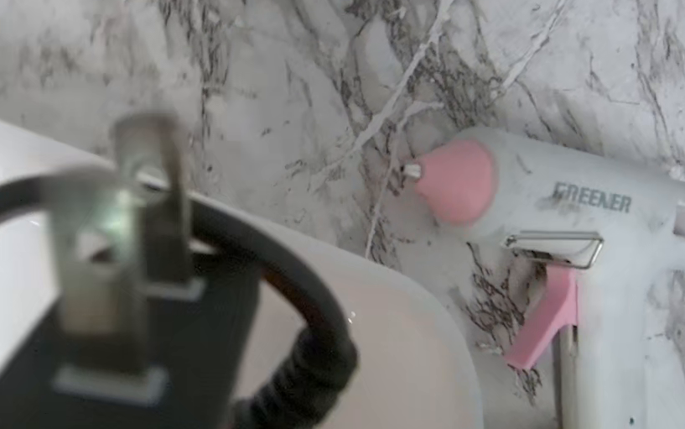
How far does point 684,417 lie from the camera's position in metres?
0.36

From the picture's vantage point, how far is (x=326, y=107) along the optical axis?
23.0 cm

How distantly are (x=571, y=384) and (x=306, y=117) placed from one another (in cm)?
17.1

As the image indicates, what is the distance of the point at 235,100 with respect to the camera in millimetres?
207

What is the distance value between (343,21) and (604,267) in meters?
0.15

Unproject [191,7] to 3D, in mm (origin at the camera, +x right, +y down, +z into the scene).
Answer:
(-56, -71, 197)

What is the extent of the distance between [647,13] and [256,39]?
228 mm

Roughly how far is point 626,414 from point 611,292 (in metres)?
0.06

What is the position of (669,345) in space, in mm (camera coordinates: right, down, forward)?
(166, 65, 352)

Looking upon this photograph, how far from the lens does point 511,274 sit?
28.9cm

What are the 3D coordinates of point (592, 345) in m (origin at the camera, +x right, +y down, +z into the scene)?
(0.103, 0.053, 0.280)

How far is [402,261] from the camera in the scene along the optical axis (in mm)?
252

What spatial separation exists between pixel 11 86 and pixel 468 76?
194 millimetres

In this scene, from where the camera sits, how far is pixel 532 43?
0.966 ft

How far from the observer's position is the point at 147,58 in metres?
0.19

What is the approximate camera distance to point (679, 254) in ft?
0.97

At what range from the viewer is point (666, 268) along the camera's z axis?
0.966ft

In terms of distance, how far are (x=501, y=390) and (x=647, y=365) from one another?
10.2 centimetres
